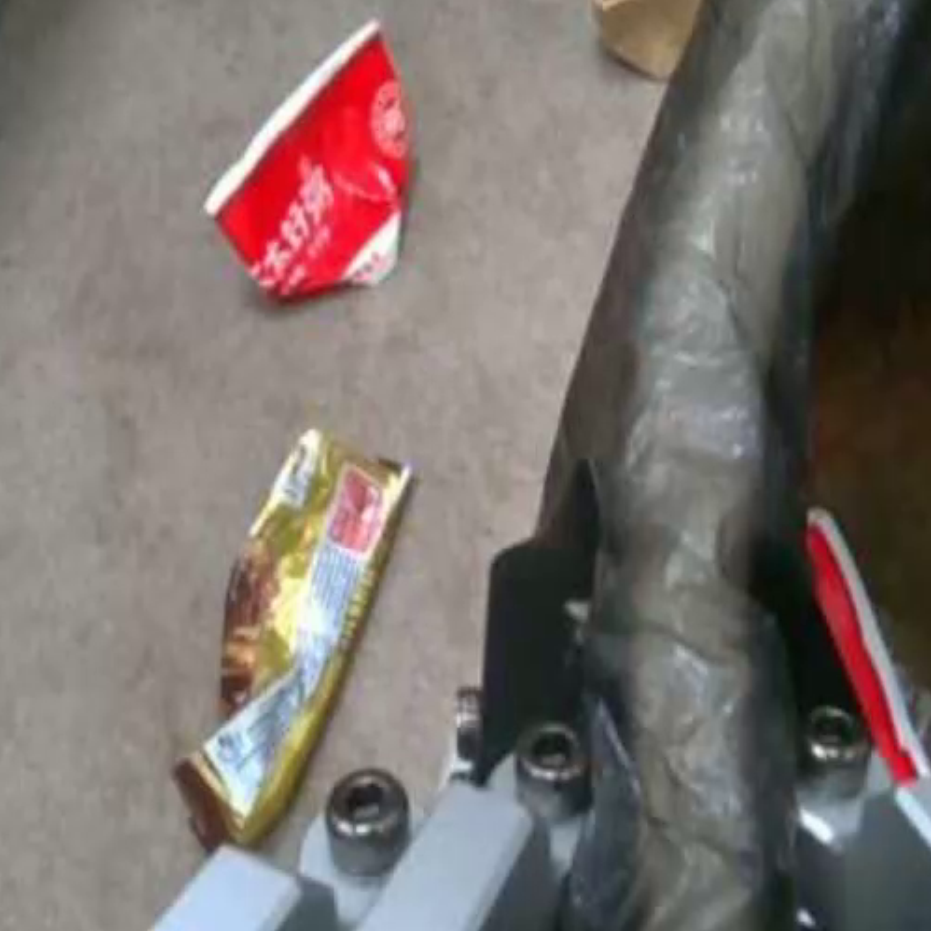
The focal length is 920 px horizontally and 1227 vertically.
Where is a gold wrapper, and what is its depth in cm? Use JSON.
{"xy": [305, 577], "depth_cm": 48.6}
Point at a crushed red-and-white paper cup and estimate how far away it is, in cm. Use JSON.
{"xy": [310, 200], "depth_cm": 60.5}
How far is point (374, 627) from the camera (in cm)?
49.8
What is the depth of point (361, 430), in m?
0.569
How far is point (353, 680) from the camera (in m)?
0.483
